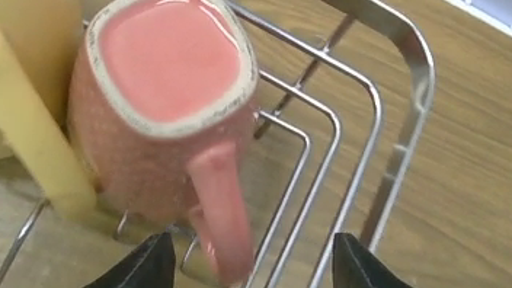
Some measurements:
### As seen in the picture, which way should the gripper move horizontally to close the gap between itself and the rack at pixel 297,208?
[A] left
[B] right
B

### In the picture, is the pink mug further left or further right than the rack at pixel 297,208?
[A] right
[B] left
B

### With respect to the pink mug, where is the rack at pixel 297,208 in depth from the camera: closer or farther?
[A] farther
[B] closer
A

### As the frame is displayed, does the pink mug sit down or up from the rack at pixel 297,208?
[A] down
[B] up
B

